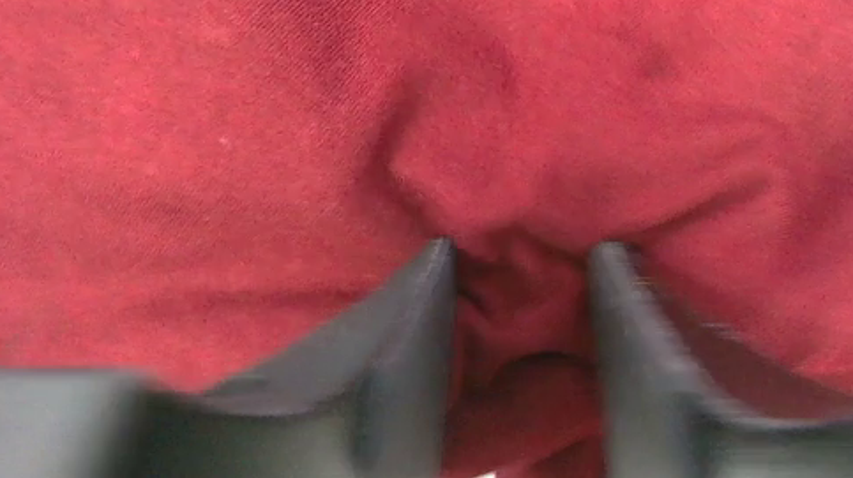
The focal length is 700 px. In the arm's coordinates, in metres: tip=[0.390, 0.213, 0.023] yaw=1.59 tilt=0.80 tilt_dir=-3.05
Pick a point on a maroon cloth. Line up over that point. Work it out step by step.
Maroon cloth: pixel (308, 6)
Going straight down, the gripper lands at: (521, 258)
Offset right in the image ≈ -0.038 m
Offset up in the image ≈ 0.051 m
Image right, in the arm's axes = (cos(yaw), sin(yaw)) = (cos(1.59), sin(1.59)) = (-0.019, 1.000)
Image up, in the arm's axes = (-sin(yaw), cos(yaw)) = (-1.000, -0.019)
Move = offset right × image right + offset up × image up = -0.038 × (-0.019, 1.000) + 0.051 × (-1.000, -0.019) = (-0.050, -0.039) m
Goal = tip + move = (0.390, 0.213) + (-0.050, -0.039) = (0.340, 0.174) m
Length of the move = √((-0.050)² + (-0.039)²) = 0.063 m
Lined up to begin with (within 0.02 m)? 0.063 ≥ 0.02, so no
